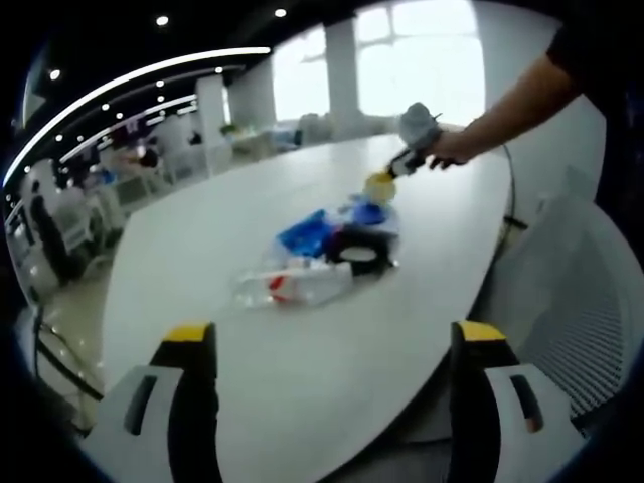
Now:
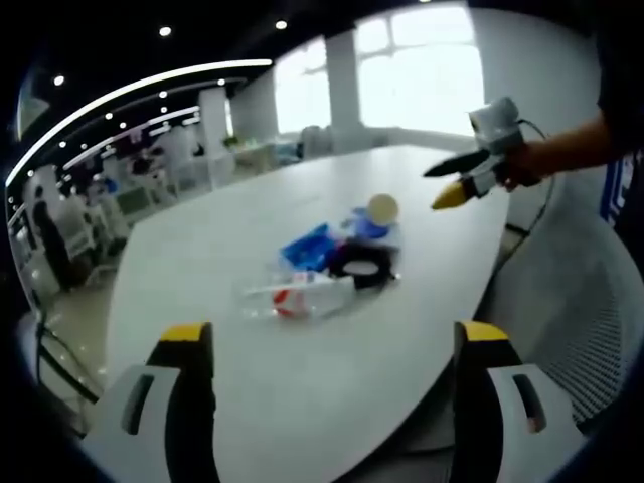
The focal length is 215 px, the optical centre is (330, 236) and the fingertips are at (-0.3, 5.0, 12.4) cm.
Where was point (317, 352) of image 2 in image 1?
[314, 340]
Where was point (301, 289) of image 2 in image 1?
[298, 276]
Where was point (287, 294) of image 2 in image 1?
[283, 280]
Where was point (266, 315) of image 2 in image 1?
[262, 302]
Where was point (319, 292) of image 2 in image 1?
[316, 278]
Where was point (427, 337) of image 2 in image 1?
[425, 325]
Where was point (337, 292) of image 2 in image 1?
[334, 278]
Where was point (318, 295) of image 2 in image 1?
[315, 282]
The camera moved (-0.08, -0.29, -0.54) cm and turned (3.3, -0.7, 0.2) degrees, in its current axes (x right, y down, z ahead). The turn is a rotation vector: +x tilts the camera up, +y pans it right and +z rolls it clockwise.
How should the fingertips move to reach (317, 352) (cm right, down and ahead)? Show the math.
Match in image 1: (314, 340)
Lens distortion: too large to triangulate
Depth ≈ 24.2 cm
Right of the camera ≈ -1.7 cm
Down from the camera ≈ 14.6 cm
Offset = (right, down, depth) − fingertips = (-1.7, 14.6, 24.2) − (-0.3, 5.0, 12.4) = (-1.4, 9.6, 11.8) cm
Between the fingers? no
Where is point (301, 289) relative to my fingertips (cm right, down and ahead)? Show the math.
Match in image 1: (298, 276)
Lens distortion: small
Without the rotation = (298, 276) rotated by (-3.3, 0.7, -0.2) degrees = (300, 289)
Disparity in x = 300 − 301 = -1 px, too small to triangulate
Depth ≈ 27.8 cm
Right of the camera ≈ -3.8 cm
Down from the camera ≈ 7.1 cm
Offset = (right, down, depth) − fingertips = (-3.8, 7.1, 27.8) − (-0.3, 5.0, 12.4) = (-3.5, 2.1, 15.4) cm
Between the fingers? no
